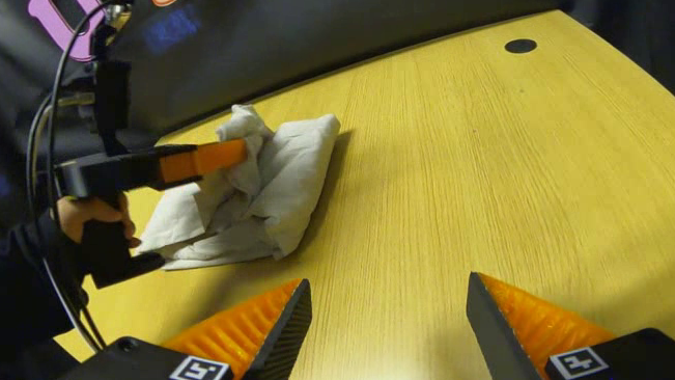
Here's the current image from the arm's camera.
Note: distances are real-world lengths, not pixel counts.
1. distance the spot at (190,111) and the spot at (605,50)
Roughly 88 centimetres
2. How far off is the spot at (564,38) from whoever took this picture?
Roughly 41 centimetres
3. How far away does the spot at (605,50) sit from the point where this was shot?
Roughly 35 centimetres
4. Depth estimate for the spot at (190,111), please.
Roughly 75 centimetres
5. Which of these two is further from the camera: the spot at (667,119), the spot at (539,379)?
The spot at (667,119)
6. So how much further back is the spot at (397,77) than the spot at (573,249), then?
Roughly 32 centimetres
